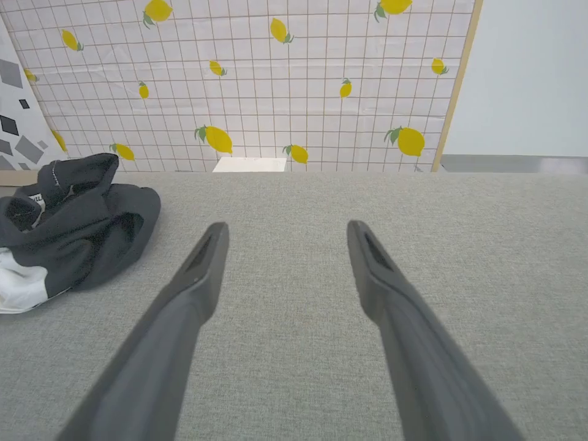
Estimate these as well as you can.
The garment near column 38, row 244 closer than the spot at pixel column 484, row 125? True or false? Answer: True.
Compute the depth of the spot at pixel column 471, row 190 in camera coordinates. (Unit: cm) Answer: 40.1 cm.
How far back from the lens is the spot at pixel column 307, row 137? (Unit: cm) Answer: 89.6 cm.
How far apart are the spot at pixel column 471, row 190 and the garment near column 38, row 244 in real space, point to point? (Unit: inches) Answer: 19.0 in.
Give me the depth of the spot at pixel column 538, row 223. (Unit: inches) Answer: 13.6 in.
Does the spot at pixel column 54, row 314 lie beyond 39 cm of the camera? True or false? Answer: False.
